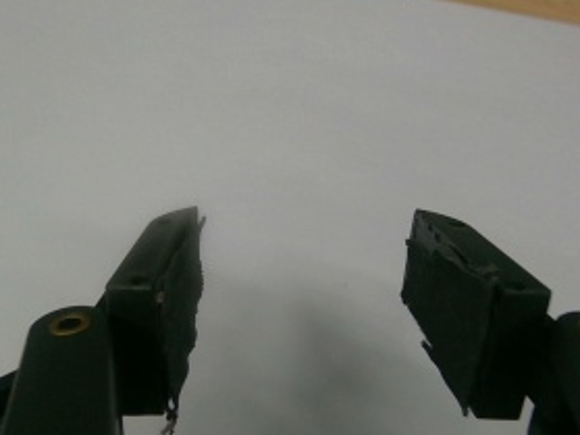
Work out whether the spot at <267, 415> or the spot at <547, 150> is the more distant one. The spot at <547, 150>
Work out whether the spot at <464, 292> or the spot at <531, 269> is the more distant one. The spot at <531, 269>
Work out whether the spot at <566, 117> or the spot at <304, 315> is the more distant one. The spot at <566, 117>
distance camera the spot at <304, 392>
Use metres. Roughly 0.148 metres
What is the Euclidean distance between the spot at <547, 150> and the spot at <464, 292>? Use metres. Roughly 0.187 metres
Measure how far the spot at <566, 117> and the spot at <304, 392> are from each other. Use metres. Roughly 0.208 metres
